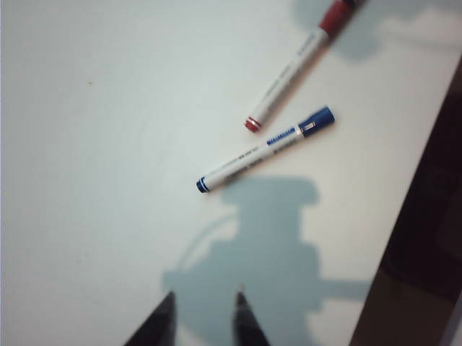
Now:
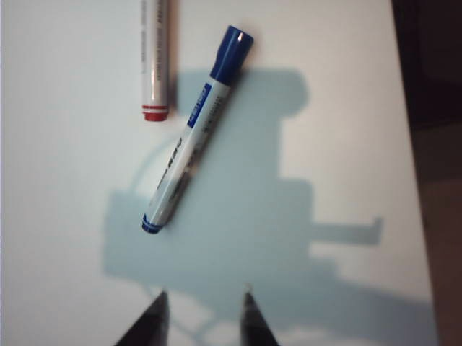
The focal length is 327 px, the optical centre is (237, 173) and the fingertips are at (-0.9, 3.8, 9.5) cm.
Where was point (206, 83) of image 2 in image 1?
[293, 127]
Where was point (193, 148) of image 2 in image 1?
[259, 157]
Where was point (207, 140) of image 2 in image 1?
[271, 157]
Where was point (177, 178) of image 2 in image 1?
[238, 167]
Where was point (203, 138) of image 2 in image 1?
[270, 154]
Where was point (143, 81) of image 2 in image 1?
[258, 105]
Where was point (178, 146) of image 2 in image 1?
[253, 150]
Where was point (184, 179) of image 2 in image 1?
[242, 171]
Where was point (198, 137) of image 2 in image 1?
[268, 153]
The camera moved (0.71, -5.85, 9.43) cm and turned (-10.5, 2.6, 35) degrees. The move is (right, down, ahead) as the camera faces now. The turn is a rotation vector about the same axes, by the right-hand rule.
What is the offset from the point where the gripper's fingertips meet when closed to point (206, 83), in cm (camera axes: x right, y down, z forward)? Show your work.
Same point in image 1: (293, 127)
Lens distortion: small
Without the rotation = (293, 127) rotated by (10.5, -2.6, -35) degrees = (225, 47)
Parallax in y = 47 - 83 = -36 px
Pixels from centre = 47 - 173 = -126 px
Depth = (focal length * move down - pixels from centre * move ahead) / parallax = (327 * (-5.85) - (-126) * 9.43) / (-36) = (-1912.95 - (-1188.18)) / (-36) = -724.77 / (-36) = 20.1 cm
Right of the camera = (x - centre x) * depth / focal length = (206 - 237) * 20.1 / 327 = -1.9 cm
Down from the camera = (y - centre y) * depth / focal length = (83 - 173) * 20.1 / 327 = -5.5 cm
Offset = (right, down, depth) - fingertips = (-1.9, -5.5, 20.1) - (-0.9, 3.8, 9.5) = (-1.0, -9.3, 10.6) cm
Between the fingers? no
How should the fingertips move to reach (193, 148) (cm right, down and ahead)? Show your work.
Same point in image 1: (259, 157)
Lens distortion: small
Without the rotation = (259, 157) rotated by (10.5, -2.6, -35) degrees = (214, 94)
Parallax in y = 94 - 148 = -54 px
Pixels from centre = 94 - 173 = -79 px
Depth = (focal length * move down - pixels from centre * move ahead) / parallax = (327 * (-5.85) - (-79) * 9.43) / (-54) = (-1912.95 - (-744.97)) / (-54) = -1167.98 / (-54) = 21.6 cm
Right of the camera = (x - centre x) * depth / focal length = (193 - 237) * 21.6 / 327 = -2.9 cm
Down from the camera = (y - centre y) * depth / focal length = (148 - 173) * 21.6 / 327 = -1.7 cm
Offset = (right, down, depth) - fingertips = (-2.9, -1.7, 21.6) - (-0.9, 3.8, 9.5) = (-2.0, -5.5, 12.1) cm
Between the fingers? no
